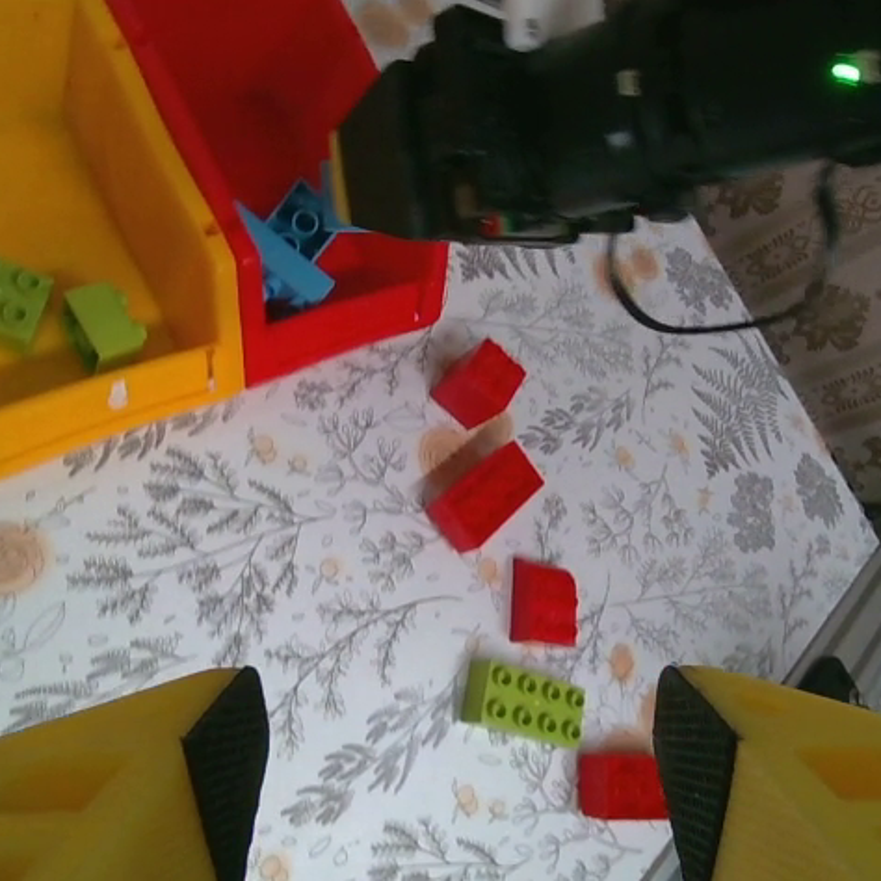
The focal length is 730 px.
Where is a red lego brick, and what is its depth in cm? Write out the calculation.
Pixel: (491, 491)
Opposite edges: (443, 535), (528, 463)
Size in the image = sqrt((528 - 443)**2 + (535 - 463)**2) = 111 px
Real size ~ 6.5 cm
Depth = focal length * real size / size in the image = 730 * 6.5 / 111 = 42.7 cm
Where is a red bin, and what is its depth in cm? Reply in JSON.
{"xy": [251, 73], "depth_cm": 39.1}
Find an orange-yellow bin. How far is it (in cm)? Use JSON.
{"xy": [8, 138], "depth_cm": 33.6}
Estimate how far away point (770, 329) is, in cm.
68.5
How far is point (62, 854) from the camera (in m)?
0.05
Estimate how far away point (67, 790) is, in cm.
7.1
